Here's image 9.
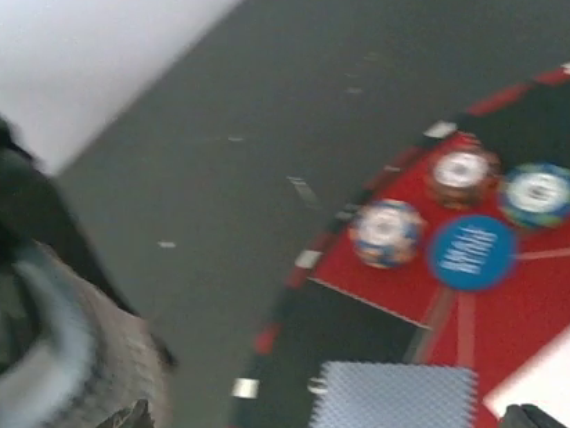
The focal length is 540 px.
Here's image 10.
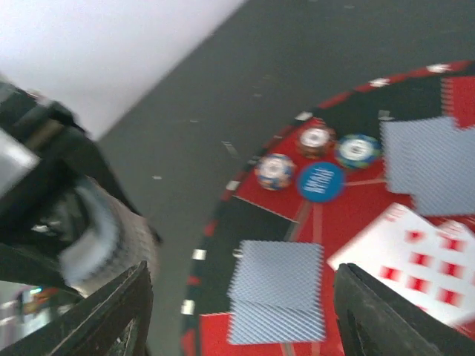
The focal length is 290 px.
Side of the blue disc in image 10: right.
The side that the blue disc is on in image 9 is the right.
